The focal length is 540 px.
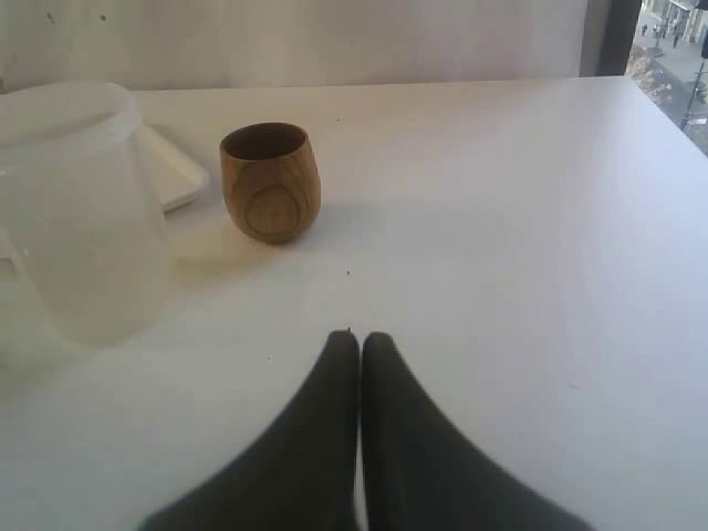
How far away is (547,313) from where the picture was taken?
1.232ft

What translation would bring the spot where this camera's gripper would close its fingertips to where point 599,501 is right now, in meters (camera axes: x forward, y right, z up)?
(0.146, 0.118, -0.093)

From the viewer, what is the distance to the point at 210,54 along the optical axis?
767 millimetres

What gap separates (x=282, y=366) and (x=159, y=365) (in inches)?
3.26

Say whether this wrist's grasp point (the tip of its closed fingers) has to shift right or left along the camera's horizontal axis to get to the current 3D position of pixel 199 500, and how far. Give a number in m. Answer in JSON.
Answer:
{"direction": "left", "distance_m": 0.019}

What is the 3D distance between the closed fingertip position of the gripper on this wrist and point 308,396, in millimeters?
32

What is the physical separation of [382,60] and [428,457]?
2.435ft

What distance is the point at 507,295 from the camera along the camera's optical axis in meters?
0.393

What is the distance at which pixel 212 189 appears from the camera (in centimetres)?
56.1

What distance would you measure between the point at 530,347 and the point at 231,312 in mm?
209

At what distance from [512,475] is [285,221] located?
0.820ft

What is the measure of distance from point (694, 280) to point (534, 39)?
17.67 inches

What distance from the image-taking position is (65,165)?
29.9 centimetres

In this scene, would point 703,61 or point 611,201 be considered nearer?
point 611,201

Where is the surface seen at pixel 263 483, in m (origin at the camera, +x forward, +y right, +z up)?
(0.064, -0.010, -0.028)

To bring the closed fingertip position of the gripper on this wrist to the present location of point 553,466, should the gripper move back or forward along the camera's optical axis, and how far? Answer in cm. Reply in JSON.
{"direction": "forward", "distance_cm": 16.3}

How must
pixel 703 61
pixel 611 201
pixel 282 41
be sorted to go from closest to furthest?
1. pixel 611 201
2. pixel 282 41
3. pixel 703 61

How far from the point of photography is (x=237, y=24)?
74.0cm

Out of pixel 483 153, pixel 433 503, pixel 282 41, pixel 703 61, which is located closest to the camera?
pixel 433 503

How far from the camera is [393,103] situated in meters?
0.725

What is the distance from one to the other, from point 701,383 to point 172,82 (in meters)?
0.735

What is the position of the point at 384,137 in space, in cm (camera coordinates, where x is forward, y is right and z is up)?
(63.8, 3.7, 11.9)

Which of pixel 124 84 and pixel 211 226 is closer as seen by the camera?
pixel 211 226

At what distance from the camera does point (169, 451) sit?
30.8cm

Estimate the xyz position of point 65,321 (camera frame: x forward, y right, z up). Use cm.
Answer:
(36.6, -19.1, -5.4)

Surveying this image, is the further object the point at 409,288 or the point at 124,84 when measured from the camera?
the point at 124,84

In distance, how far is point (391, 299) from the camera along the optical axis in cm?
40.0
